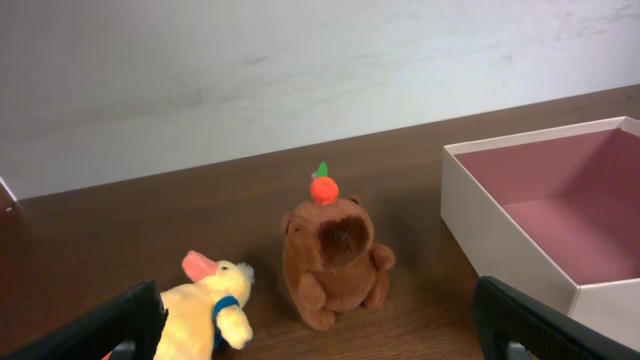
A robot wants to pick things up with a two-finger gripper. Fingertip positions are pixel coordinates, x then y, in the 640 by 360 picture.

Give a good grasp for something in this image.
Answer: [[280, 249], [348, 196]]

